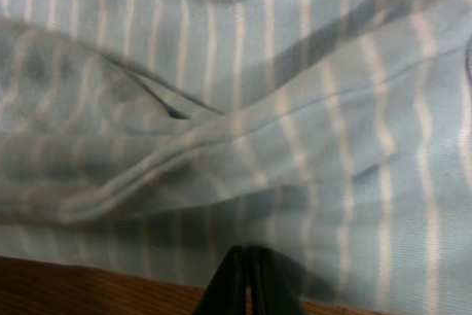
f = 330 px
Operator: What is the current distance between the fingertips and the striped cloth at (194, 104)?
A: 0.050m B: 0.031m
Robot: A
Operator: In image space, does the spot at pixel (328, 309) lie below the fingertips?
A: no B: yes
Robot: B
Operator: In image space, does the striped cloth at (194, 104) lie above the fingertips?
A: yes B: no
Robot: A
